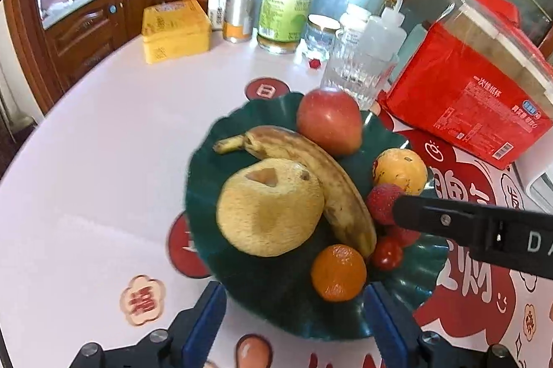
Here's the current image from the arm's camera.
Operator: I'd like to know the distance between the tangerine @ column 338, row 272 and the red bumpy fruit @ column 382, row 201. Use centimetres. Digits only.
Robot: 7
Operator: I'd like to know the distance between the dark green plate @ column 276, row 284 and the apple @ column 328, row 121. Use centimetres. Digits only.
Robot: 14
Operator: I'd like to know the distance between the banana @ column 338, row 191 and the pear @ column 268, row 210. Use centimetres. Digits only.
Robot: 7
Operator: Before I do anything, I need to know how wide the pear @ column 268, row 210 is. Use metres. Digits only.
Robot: 0.07
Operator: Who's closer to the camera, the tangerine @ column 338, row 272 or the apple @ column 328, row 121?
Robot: tangerine
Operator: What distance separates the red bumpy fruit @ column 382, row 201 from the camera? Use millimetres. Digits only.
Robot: 190
